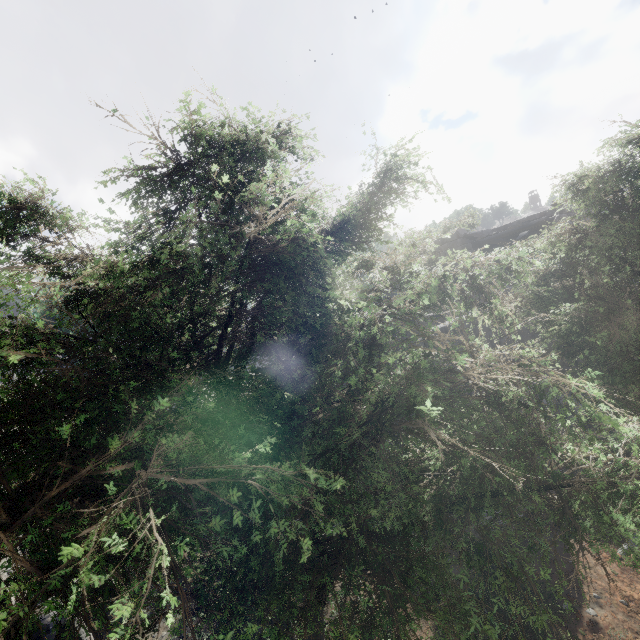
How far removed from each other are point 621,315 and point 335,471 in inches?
223

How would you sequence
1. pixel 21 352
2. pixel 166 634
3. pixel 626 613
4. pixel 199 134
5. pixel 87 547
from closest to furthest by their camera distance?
pixel 87 547 → pixel 21 352 → pixel 199 134 → pixel 626 613 → pixel 166 634

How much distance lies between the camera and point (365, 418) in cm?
251

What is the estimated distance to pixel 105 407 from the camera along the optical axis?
2.57 metres

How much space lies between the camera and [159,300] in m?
2.75

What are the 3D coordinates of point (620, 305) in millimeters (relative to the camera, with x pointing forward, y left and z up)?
(5207, -4890, 236)

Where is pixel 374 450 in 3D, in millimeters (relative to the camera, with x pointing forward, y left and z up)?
(2264, -386, -923)

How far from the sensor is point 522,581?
2697 mm

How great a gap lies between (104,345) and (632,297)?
298 inches

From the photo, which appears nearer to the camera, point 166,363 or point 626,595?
point 166,363

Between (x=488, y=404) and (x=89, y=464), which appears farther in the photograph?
(x=488, y=404)

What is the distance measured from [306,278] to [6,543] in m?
2.76

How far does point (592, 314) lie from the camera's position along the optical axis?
19.5 feet

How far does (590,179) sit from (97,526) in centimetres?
841

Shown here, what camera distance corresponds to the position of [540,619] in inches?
95.3

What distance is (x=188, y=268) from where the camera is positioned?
9.31 feet

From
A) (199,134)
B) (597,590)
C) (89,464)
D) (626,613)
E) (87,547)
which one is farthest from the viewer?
(597,590)

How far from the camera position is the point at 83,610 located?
3.93 feet

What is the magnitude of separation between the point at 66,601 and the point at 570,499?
11.3ft

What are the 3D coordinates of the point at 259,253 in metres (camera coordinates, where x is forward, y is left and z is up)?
(3.27, 0.62, 0.68)

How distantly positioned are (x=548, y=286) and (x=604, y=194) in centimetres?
210

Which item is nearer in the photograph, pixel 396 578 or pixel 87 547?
pixel 87 547

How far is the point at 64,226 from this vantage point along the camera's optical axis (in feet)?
13.7
